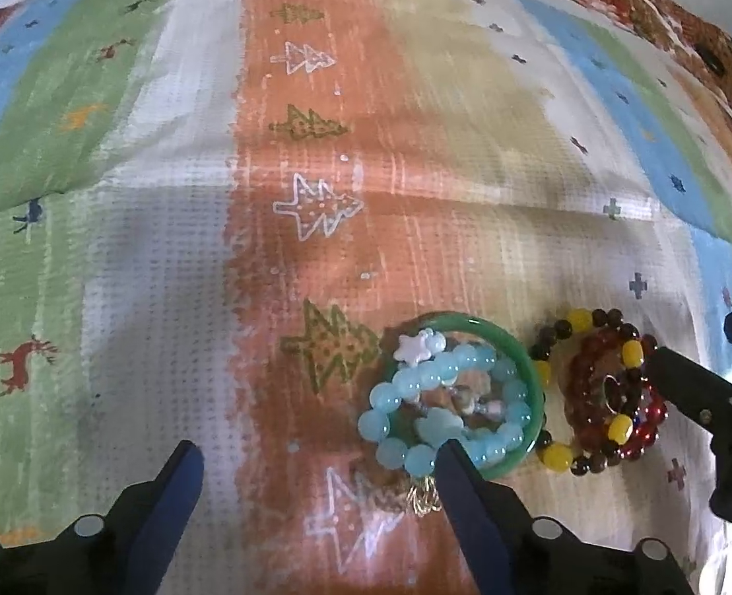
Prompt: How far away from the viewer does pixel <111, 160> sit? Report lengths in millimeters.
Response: 171

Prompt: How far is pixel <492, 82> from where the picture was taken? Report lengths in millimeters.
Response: 262

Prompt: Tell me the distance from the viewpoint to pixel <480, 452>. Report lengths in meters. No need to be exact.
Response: 0.14

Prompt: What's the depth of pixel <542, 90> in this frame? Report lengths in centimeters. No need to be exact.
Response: 28

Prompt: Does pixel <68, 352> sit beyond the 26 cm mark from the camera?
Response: no

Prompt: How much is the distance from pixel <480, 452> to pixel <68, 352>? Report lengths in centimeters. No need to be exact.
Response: 17

